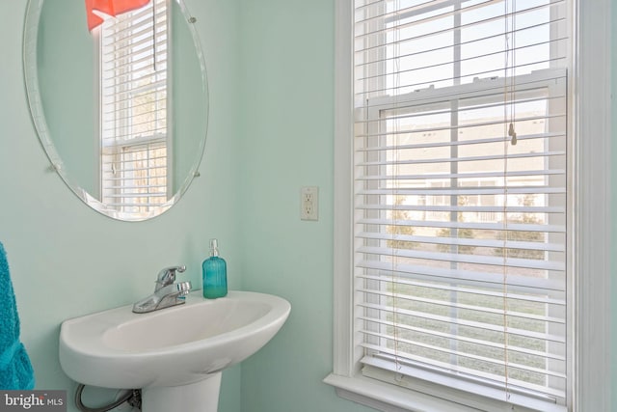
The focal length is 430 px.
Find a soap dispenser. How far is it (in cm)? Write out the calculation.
Position in the image: (214, 273)
Opposite edges: (214, 239), (215, 298)
Span in the image = √((215 − 214)² + (298 − 239)²) = 59 px
Actual span ≈ 17.6 cm
Depth = focal length × actual span / span in the image = 430 × 17.6 / 59 = 128.3 cm
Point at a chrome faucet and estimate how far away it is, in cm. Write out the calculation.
Position in the image: (165, 291)
Opposite edges: (136, 313), (185, 269)
Span in the image = √((185 − 136)² + (313 − 269)²) = 66 px
Actual span ≈ 17.9 cm
Depth = focal length × actual span / span in the image = 430 × 17.9 / 66 = 116.6 cm
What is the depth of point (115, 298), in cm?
116.3
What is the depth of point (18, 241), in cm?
98.8
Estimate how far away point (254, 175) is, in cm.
148.2
